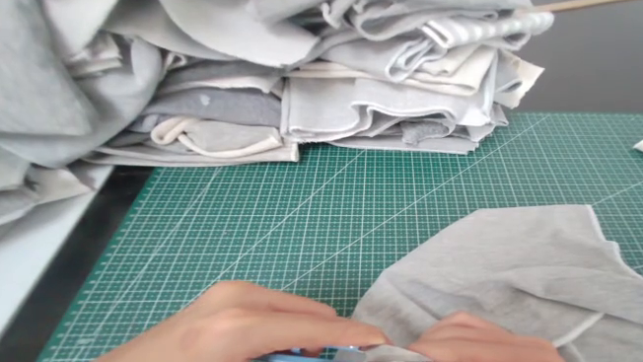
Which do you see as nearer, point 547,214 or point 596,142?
point 547,214

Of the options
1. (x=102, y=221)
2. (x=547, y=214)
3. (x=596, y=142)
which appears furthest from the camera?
(x=102, y=221)

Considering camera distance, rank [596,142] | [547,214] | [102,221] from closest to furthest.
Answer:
1. [547,214]
2. [596,142]
3. [102,221]

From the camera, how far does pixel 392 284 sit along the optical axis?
0.672ft

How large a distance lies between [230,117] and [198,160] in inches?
2.63

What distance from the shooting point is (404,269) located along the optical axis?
8.30 inches

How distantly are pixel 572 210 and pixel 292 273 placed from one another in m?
0.27

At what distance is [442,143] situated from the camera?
13.10 inches

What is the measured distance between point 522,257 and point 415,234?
96 mm

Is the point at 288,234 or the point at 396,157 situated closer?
the point at 288,234

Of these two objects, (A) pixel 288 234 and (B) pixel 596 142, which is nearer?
(A) pixel 288 234

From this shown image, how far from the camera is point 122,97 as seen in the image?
33.8 cm

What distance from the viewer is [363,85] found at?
312mm

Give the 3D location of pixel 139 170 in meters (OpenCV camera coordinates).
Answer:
(-0.197, -0.008, 0.420)

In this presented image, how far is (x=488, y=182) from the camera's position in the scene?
29.1 cm

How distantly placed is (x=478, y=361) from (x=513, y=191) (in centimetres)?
23.1

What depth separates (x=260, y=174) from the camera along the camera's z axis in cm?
34.8

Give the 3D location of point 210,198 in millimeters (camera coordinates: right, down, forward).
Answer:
(-102, 26, 332)

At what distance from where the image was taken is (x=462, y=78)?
0.894 feet

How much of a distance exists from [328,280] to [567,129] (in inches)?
14.46

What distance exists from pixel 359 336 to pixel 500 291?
0.451 feet

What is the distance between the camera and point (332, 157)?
0.35 metres

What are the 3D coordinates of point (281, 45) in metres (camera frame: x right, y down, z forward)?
(-0.027, -0.145, 0.308)
